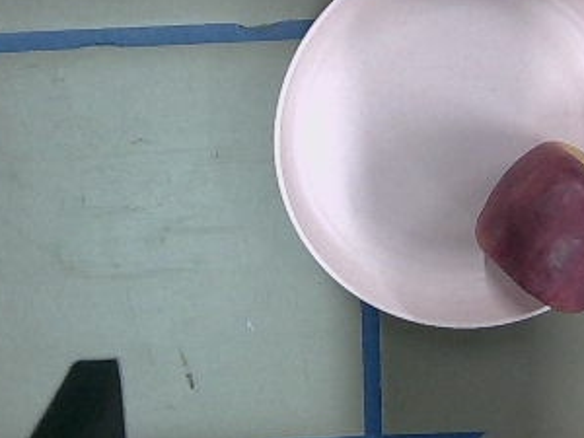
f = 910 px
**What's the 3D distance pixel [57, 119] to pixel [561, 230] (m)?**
around 0.26 m

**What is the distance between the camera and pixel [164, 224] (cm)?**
around 49 cm

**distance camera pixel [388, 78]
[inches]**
around 18 in

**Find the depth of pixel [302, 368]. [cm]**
around 52 cm

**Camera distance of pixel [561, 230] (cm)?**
around 41 cm

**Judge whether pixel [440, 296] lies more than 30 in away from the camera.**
no

